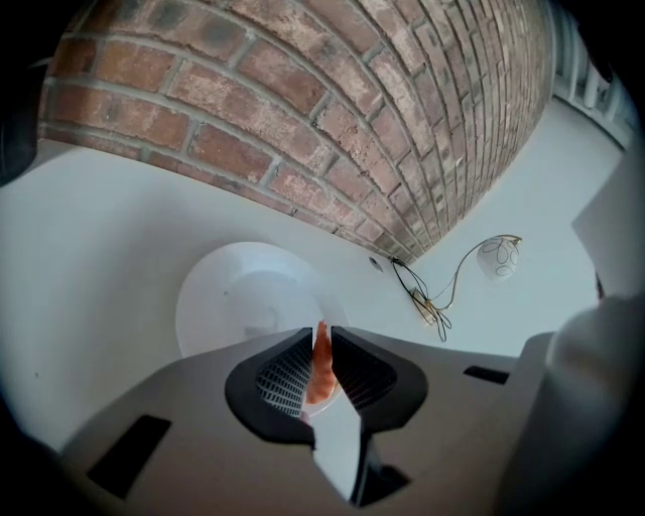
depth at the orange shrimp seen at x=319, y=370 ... 98 mm
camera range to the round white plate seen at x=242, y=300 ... 112 mm
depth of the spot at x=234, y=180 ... 180 mm
